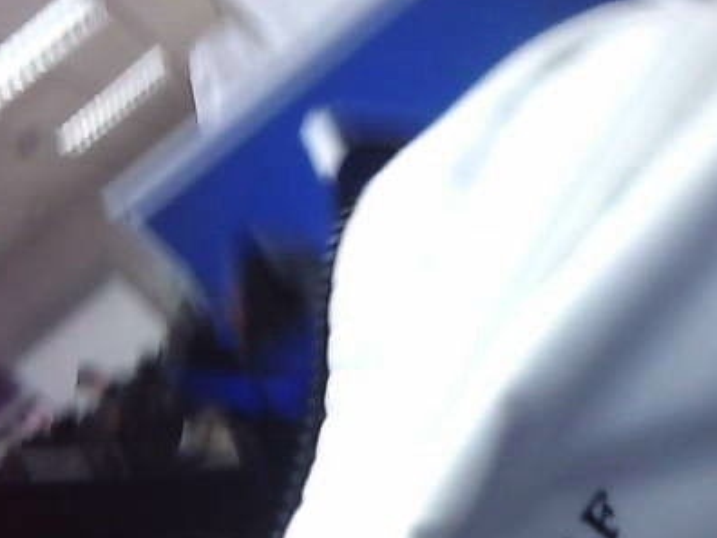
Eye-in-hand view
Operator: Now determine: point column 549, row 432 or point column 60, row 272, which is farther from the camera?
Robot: Comparing point column 549, row 432 with point column 60, row 272, the object at greater depth is point column 60, row 272.
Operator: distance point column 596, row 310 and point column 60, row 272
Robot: From point column 596, row 310 to point column 60, row 272 it is 435 centimetres.
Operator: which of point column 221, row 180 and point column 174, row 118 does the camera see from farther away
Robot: Of point column 221, row 180 and point column 174, row 118, the one sitting further away is point column 174, row 118.
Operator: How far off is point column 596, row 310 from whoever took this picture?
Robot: Relative to the camera, point column 596, row 310 sits at a depth of 11 centimetres.
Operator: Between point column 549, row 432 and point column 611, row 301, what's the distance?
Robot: The straight-line distance between point column 549, row 432 and point column 611, row 301 is 2 centimetres.
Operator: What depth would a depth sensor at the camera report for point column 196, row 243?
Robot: In this image, the depth of point column 196, row 243 is roughly 66 centimetres.
